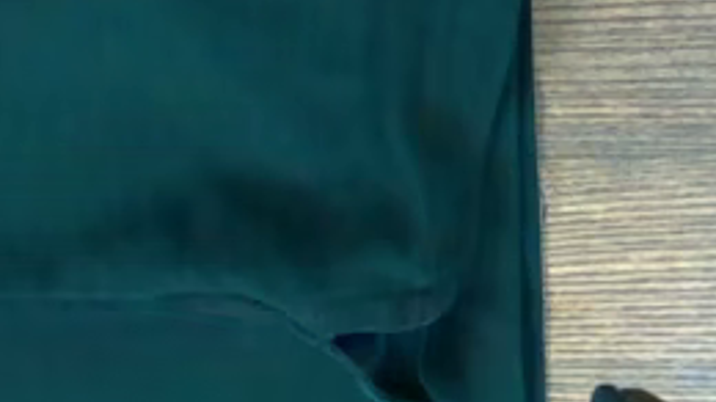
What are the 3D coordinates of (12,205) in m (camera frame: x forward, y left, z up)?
(0.252, 0.101, -0.002)

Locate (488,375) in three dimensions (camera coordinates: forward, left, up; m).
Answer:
(0.243, -0.032, -0.044)

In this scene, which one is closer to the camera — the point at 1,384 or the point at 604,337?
the point at 604,337

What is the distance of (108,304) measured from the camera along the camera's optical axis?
0.838 ft

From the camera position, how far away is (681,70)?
225mm

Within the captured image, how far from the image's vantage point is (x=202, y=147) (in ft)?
0.79

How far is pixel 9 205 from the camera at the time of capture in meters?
0.25

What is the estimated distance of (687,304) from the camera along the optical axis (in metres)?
0.23

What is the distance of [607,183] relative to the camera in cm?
23.2

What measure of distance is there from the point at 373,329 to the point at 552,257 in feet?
0.16

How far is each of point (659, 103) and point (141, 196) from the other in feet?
0.45

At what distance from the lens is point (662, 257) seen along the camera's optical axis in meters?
0.23

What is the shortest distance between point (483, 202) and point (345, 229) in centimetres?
3.6

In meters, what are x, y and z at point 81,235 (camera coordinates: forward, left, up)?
(0.251, 0.079, -0.010)

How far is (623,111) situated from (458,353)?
0.07 m

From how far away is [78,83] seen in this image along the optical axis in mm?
242

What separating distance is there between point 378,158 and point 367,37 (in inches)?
1.22

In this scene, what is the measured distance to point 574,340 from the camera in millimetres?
241

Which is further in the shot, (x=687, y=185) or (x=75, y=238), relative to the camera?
(x=75, y=238)

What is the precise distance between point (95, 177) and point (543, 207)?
0.12 metres
